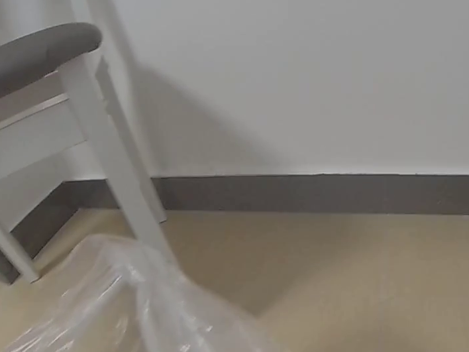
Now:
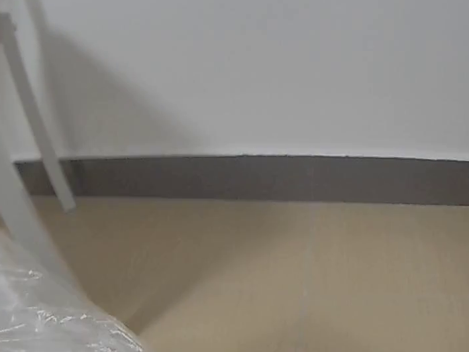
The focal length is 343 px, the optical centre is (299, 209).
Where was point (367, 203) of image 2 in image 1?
[434, 214]
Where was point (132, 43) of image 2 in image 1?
[219, 77]
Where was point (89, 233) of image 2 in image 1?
[183, 244]
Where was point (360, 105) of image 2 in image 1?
[427, 129]
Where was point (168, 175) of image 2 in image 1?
[253, 191]
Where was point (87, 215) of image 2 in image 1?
[178, 227]
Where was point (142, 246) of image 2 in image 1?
[234, 256]
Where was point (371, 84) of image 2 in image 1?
[438, 110]
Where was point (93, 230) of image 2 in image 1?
[185, 241]
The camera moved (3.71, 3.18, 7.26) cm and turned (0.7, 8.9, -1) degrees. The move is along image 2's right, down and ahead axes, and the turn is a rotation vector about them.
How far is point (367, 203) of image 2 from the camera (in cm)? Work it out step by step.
In image 1: (434, 214)
Lens distortion: too large to triangulate
Estimated depth ~ 60.1 cm
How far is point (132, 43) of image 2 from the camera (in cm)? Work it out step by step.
In image 1: (219, 77)
Lens distortion: too large to triangulate
Estimated depth ~ 46.4 cm
